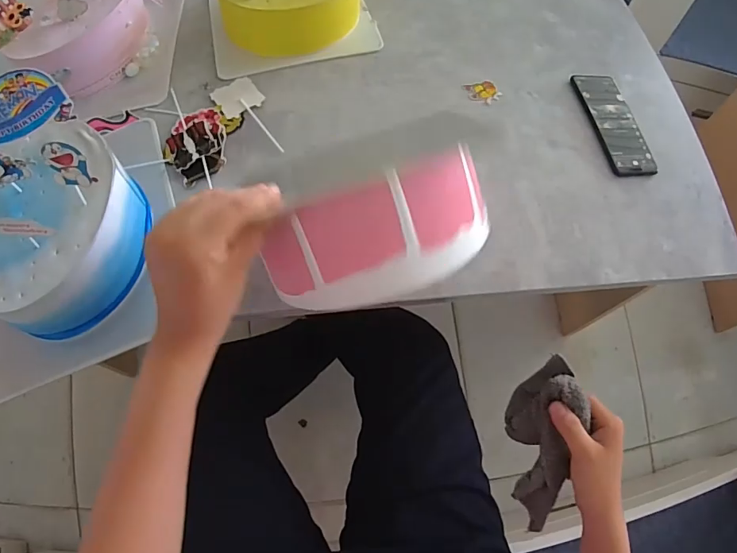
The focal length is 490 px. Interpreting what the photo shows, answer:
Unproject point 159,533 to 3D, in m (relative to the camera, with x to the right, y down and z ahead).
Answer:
(-0.139, 0.167, 0.269)

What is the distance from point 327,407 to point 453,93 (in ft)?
1.957

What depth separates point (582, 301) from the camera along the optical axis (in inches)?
37.44

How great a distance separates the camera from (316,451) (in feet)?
2.868

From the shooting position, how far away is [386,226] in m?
0.304

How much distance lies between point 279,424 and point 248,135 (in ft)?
1.847

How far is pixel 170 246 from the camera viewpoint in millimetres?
267

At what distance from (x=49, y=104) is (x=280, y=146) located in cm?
25.3

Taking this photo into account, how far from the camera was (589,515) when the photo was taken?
34.0cm

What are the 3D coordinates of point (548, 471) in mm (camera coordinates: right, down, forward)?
(152, 162, 369)

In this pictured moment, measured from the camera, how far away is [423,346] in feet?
2.070

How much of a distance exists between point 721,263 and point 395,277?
0.471 m

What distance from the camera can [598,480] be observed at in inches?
13.28

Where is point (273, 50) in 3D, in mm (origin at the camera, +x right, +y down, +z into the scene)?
(-118, -285, 559)

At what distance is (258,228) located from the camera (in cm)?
28.4

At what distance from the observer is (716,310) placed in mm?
959
